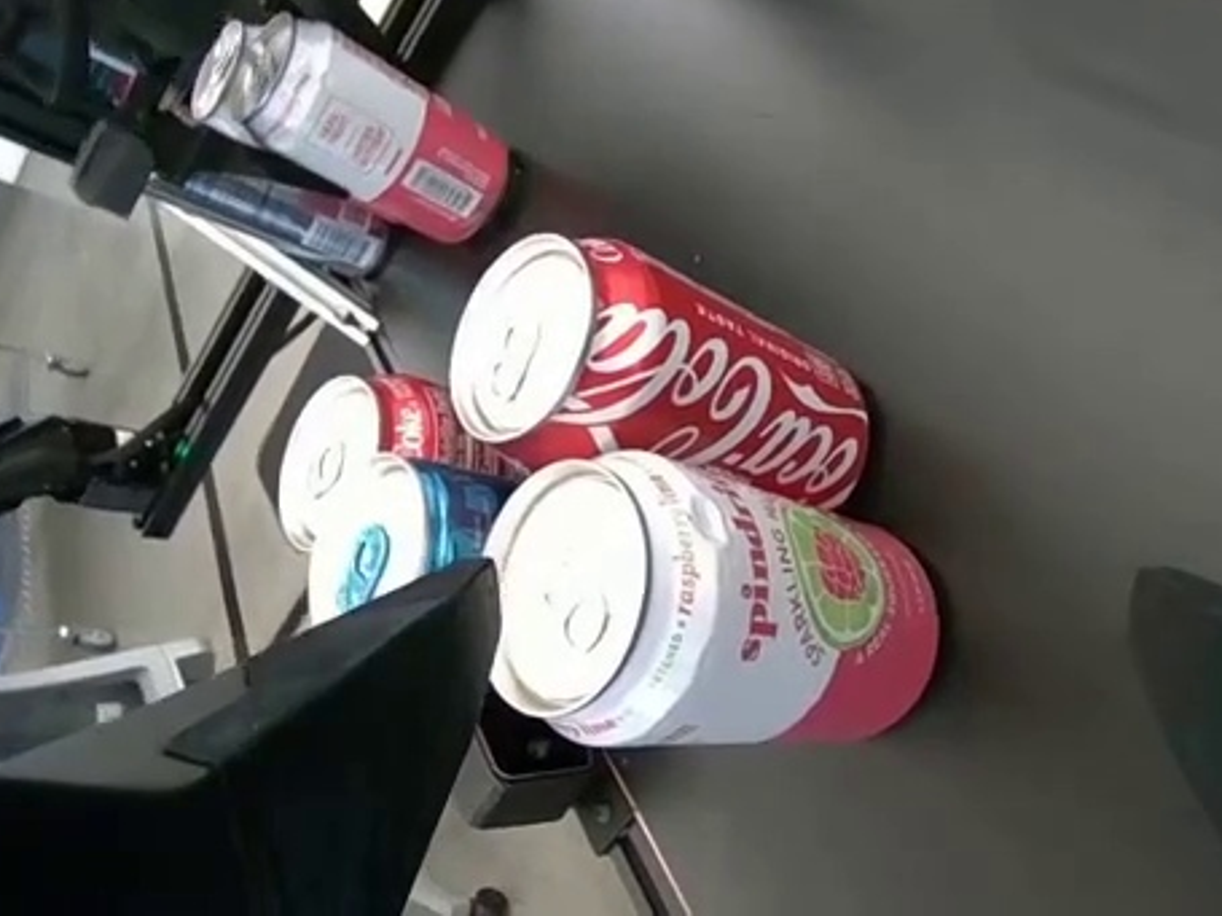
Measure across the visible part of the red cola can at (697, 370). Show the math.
Actual span ≈ 12.4 cm
Opposite edges: (457, 339), (859, 391)
Span in the image = sqrt((859 - 457)^2 + (391 - 339)^2) = 405 px
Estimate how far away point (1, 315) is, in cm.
469.2
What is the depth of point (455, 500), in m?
0.21
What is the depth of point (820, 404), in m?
0.26
